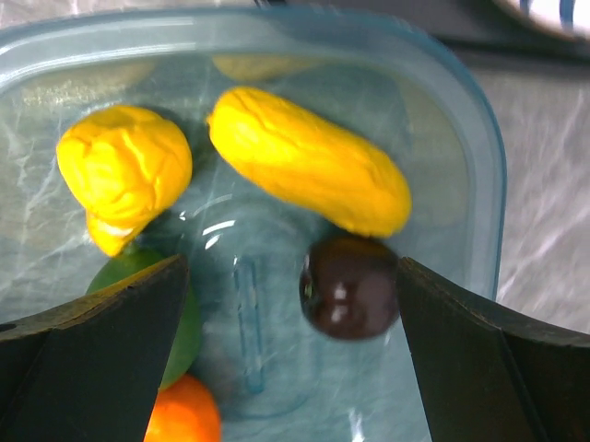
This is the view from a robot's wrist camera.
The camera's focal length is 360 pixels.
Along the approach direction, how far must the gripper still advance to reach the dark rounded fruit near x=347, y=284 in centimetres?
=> The along-axis distance from the fingertips to the dark rounded fruit near x=347, y=284 works out to 1.6cm.
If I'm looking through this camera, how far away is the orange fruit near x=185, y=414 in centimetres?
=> The camera is separated from the orange fruit near x=185, y=414 by 22.5cm.
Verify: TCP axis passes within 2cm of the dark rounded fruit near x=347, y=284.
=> no
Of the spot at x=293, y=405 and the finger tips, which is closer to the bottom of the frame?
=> The spot at x=293, y=405 is nearer the bottom of the frame than the finger tips.
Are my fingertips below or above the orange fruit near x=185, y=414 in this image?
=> The fingertips appear above the orange fruit near x=185, y=414 in the image.
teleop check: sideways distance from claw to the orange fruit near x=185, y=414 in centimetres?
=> Compared with the fingertips, the orange fruit near x=185, y=414 sits off to the side by 6.8cm to the left.
